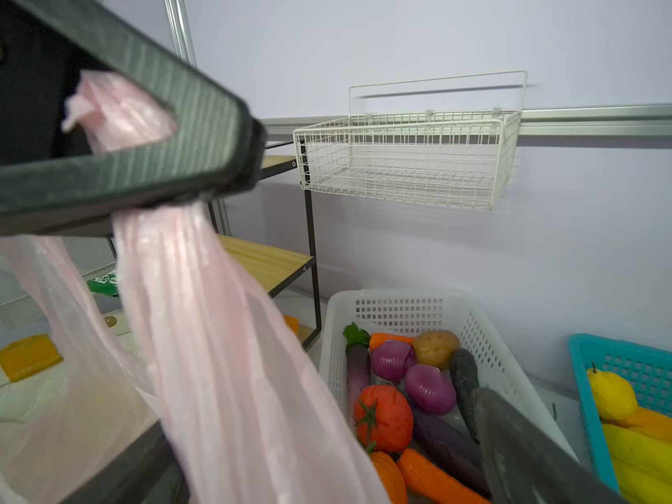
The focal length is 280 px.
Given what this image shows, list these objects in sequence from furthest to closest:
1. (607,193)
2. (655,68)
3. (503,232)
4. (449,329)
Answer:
(449,329) > (503,232) > (607,193) > (655,68)

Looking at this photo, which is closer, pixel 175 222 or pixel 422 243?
pixel 175 222

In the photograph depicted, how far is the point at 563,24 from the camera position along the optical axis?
323 mm

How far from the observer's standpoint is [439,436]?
0.36 metres

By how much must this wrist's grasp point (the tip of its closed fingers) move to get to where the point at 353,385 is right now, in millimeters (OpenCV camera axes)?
(28, 146, 349)

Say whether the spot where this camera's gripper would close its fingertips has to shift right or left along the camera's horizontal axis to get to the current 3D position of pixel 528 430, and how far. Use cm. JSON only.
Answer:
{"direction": "right", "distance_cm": 5.0}

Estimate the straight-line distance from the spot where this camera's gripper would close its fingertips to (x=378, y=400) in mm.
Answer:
310

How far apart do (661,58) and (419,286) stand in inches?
16.51

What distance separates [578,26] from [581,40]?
15 mm

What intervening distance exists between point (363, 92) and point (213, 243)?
1.638 ft

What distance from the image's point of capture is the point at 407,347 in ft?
1.53

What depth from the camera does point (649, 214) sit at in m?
0.35

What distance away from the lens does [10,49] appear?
2.49 inches

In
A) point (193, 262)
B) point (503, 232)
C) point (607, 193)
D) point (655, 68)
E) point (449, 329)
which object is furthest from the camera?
point (449, 329)

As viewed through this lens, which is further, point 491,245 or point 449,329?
point 449,329

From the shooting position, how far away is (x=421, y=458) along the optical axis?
343mm

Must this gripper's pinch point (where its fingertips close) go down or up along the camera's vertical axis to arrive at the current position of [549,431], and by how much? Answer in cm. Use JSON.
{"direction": "down", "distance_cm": 13.0}

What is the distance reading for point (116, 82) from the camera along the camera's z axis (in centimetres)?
6.0

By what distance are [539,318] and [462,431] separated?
0.22 metres

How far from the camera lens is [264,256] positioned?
0.54 metres

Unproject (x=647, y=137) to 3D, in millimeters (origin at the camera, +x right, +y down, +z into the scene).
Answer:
(361, -124, 323)

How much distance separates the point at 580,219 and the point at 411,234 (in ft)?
0.81

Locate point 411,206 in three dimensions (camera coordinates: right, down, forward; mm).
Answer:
(141, -81, 523)

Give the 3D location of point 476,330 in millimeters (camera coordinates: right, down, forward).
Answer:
(231, 120, 466)

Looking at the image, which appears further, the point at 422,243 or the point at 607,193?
the point at 422,243

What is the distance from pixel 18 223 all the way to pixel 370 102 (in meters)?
0.50

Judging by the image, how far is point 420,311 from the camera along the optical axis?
0.54m
